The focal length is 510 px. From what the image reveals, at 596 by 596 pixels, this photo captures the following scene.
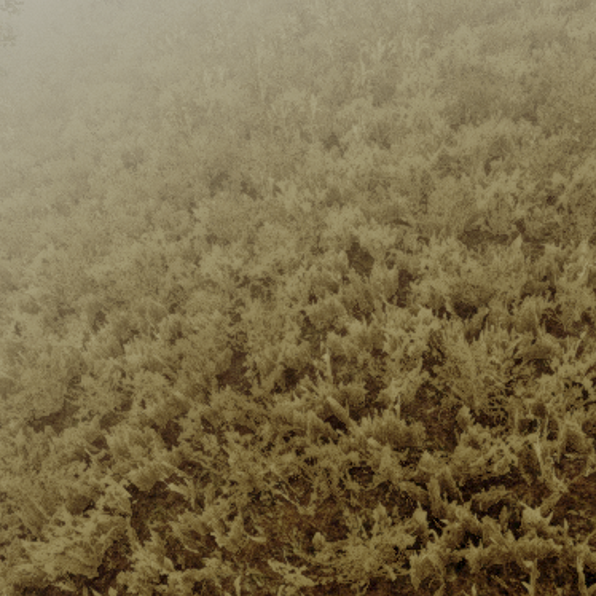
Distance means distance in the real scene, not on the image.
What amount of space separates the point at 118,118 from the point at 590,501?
28.6ft

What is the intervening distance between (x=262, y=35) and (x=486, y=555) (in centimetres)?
956

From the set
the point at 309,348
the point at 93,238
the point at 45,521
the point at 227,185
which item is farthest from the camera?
the point at 227,185

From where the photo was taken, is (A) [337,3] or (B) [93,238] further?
(A) [337,3]

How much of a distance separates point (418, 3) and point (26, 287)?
25.0 feet

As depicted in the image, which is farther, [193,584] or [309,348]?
[309,348]

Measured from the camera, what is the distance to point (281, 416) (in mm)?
4168

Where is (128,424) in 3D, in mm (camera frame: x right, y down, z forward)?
(-1582, 1171, 4513)

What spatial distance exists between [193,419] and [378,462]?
5.76 feet

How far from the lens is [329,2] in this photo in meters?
9.57

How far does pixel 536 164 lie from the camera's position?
5038 millimetres

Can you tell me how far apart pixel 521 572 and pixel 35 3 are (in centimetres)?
2576

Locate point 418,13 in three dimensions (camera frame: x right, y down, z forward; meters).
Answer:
(1.81, -4.45, 8.41)

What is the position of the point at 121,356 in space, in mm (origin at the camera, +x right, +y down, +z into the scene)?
(-1836, 603, 5057)

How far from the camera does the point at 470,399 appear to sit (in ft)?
13.2

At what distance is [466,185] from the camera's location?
5.54m

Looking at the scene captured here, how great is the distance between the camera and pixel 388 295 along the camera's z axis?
5.09m

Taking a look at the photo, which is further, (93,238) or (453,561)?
(93,238)

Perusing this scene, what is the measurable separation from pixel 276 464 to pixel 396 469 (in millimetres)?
849

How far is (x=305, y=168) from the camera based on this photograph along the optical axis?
617 cm

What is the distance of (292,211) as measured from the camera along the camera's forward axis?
5.68 m

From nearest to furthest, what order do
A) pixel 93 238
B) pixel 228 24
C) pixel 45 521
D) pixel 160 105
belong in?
1. pixel 45 521
2. pixel 93 238
3. pixel 160 105
4. pixel 228 24

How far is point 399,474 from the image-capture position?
11.6 ft
